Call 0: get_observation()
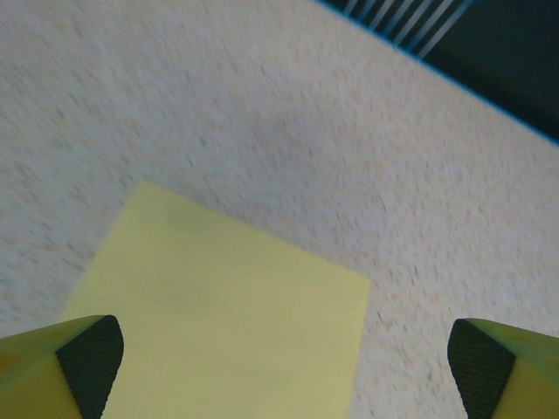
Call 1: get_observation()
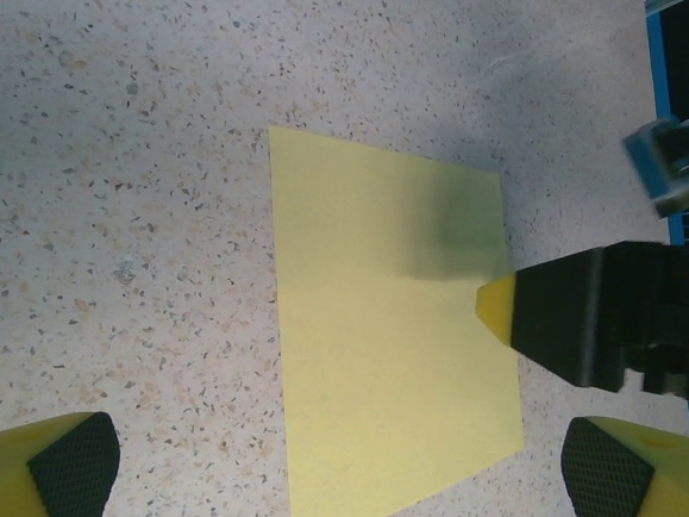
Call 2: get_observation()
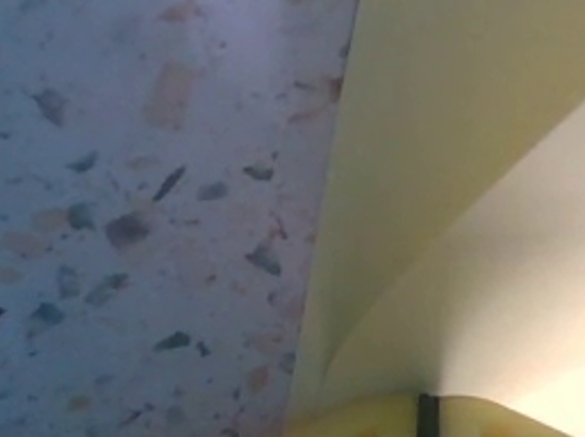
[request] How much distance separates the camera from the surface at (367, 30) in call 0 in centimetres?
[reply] 41.2 centimeters
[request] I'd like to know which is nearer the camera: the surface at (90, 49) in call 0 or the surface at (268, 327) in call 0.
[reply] the surface at (268, 327) in call 0
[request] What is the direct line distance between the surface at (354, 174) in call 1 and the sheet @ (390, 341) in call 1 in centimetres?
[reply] 9.2 centimeters
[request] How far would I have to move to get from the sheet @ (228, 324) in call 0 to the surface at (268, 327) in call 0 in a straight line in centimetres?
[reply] 2.8 centimeters
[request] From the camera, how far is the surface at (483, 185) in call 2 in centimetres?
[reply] 8.5 centimeters
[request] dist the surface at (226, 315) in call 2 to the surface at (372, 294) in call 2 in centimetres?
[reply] 1.4 centimeters
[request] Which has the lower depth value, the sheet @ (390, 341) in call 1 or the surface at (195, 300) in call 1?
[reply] the surface at (195, 300) in call 1
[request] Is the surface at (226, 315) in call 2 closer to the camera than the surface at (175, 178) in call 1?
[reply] yes
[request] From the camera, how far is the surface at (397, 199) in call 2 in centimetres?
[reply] 8.2 centimeters
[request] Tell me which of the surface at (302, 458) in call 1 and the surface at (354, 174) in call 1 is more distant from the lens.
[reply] the surface at (354, 174) in call 1
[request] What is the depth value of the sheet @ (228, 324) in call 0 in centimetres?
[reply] 22.9 centimeters
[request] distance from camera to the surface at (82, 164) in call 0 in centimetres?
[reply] 23.8 centimeters
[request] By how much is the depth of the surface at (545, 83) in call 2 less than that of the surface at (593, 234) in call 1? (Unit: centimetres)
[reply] 35.8 centimeters
